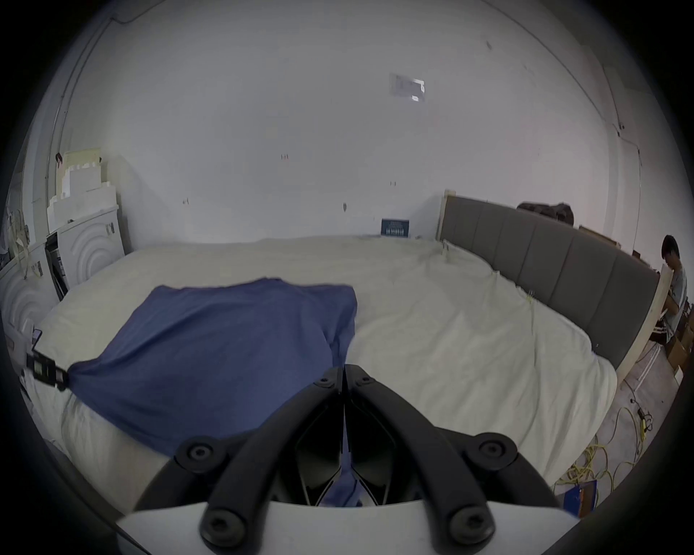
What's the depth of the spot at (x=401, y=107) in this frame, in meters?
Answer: Roughly 0.879 m
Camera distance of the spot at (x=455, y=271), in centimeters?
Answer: Roughly 69.6 cm
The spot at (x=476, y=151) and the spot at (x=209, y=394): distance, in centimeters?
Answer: Roughly 167.7 cm
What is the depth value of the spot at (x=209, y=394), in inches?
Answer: Roughly 9.9 in
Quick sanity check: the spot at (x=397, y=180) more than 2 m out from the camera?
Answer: No
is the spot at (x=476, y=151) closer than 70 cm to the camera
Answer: No
